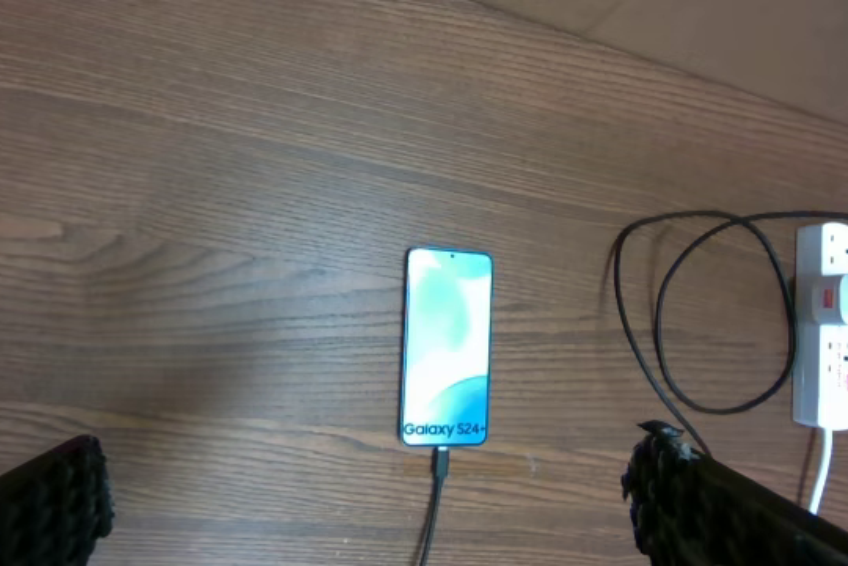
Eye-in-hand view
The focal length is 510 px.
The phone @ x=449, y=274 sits 13.1 inches from the gripper's fingertips.
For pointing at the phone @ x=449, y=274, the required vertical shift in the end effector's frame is down.
